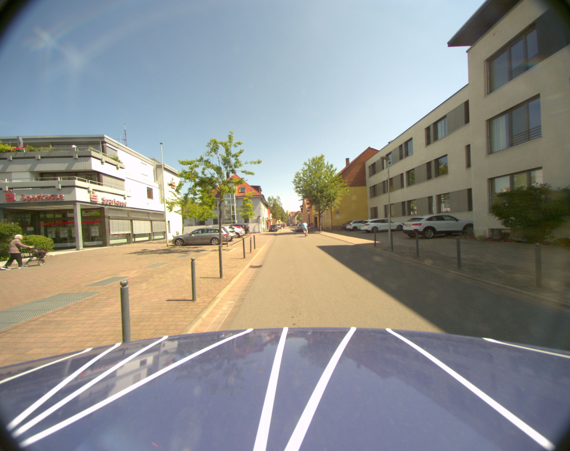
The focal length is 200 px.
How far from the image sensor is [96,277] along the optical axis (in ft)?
23.1

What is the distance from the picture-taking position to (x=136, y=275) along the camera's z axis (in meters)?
7.19

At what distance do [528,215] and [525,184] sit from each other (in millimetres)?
2983

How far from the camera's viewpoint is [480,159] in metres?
11.6

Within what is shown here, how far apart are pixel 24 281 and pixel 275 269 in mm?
8443

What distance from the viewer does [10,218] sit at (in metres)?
17.8

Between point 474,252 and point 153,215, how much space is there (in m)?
27.2

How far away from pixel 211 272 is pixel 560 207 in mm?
12986

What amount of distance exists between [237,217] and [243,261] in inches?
1214

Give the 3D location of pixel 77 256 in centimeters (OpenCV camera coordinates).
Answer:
(-1267, 172, 1217)

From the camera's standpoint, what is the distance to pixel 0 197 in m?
13.5

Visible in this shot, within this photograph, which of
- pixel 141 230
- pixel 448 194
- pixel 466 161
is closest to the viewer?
pixel 466 161

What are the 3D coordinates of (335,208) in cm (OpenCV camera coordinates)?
(706, -268, 2855)

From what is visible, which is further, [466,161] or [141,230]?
[141,230]

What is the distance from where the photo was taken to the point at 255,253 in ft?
38.8

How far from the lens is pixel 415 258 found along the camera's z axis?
321 inches

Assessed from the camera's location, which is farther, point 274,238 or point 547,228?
point 274,238

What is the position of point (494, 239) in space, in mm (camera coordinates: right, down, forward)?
(11601, 651, 11172)

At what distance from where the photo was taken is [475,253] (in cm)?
810

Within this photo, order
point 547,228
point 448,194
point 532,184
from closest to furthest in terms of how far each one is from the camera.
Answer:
point 547,228
point 532,184
point 448,194

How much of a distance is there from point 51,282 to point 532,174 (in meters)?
20.0

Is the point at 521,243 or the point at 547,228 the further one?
the point at 521,243

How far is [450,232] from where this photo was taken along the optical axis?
12.9 meters
